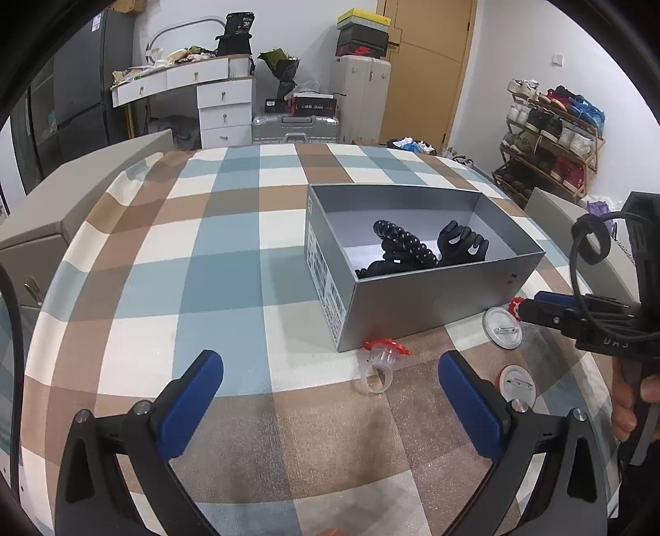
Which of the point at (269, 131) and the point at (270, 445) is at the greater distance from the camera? the point at (269, 131)
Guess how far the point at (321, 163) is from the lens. 36.2cm
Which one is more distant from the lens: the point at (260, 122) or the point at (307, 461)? the point at (260, 122)
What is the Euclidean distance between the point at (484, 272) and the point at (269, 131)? 131.9cm
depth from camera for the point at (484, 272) 13.6cm
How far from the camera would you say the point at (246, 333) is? 15.2cm
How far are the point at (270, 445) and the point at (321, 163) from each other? 36.9cm
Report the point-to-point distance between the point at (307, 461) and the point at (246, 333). 8.6cm
